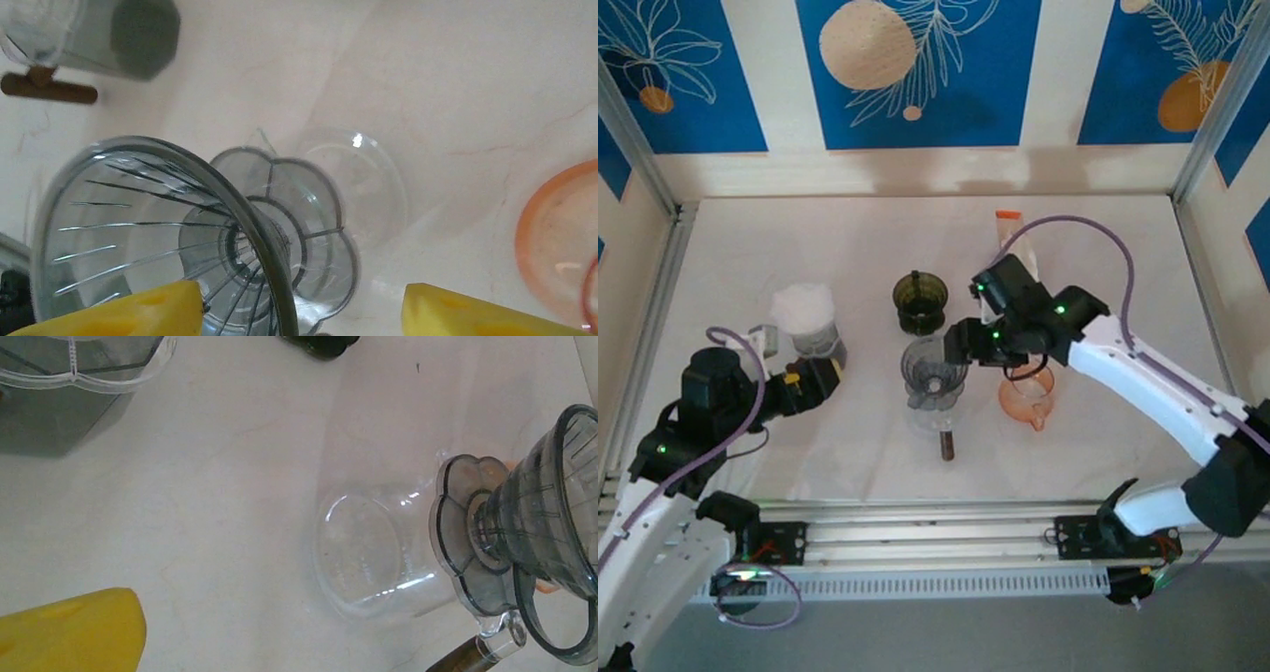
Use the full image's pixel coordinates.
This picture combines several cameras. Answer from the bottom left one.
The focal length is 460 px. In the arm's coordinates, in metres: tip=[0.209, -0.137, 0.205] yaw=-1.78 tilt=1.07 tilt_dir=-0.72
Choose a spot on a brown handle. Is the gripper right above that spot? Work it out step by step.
Brown handle: at (461, 671)
Going straight down, the gripper lands at: (112, 634)
Offset right in the picture: about 0.190 m
Offset up in the picture: about -0.021 m
Picture right, in the arm's axes = (cos(yaw), sin(yaw)) = (cos(-1.78), sin(-1.78)) = (-0.208, -0.978)
Picture up, in the arm's axes = (-sin(yaw), cos(yaw)) = (0.978, -0.208)
Move = offset right * picture right + offset up * picture up = 0.190 * (-0.208, -0.978) + (-0.021) * (0.978, -0.208) = (-0.060, -0.181) m
New position = tip + move = (0.209, -0.137) + (-0.060, -0.181) = (0.149, -0.318) m
Distance to move = sqrt((-0.060)^2 + (-0.181)^2) = 0.191 m
Lined up (within 0.02 m)? 0.191 >= 0.02, so no
